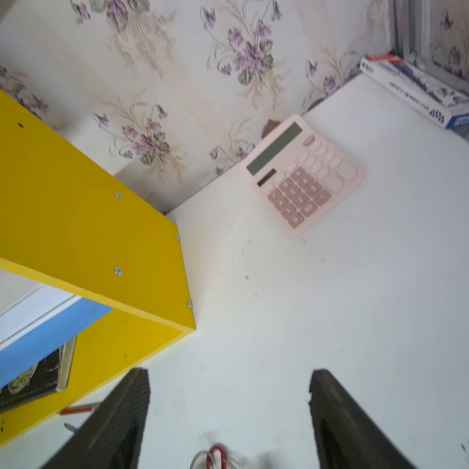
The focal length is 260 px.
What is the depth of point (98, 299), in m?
0.263
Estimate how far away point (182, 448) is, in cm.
31.3
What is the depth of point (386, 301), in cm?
26.8
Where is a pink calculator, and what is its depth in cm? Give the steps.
Position in the image: (300, 171)
Edges: (264, 201), (331, 143)
Size in pixels = sqrt((331 - 264)^2 + (201 - 143)^2) = 89 px
True size ≈ 11.9 cm
Depth = focal length * true size / size in pixels = 260 * 11.9 / 89 = 34.8 cm
